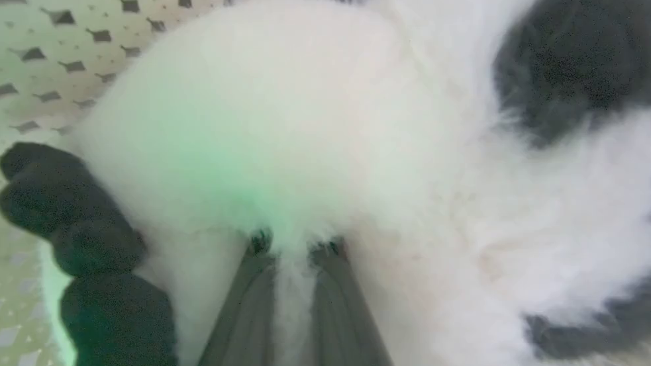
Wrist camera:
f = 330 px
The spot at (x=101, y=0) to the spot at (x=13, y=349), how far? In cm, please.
11.4 cm
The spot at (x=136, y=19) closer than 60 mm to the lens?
no
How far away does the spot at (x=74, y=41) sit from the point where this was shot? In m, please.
0.095 m
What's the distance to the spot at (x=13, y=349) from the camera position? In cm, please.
9.0 cm
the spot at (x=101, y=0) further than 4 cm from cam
yes
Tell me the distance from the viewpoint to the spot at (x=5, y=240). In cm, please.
9.8 cm
